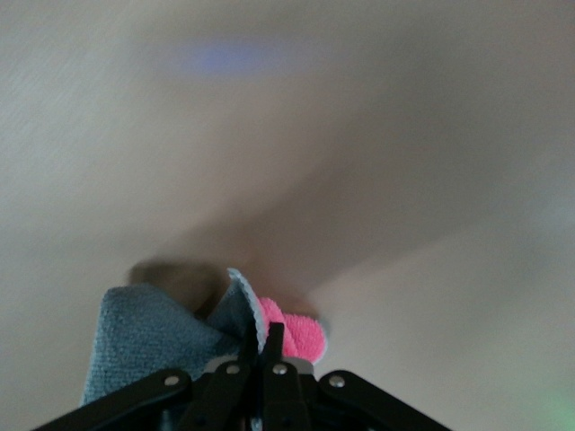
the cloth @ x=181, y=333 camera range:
14 cm
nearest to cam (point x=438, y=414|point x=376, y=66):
Point x=376, y=66
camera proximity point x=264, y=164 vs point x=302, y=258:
Point x=264, y=164
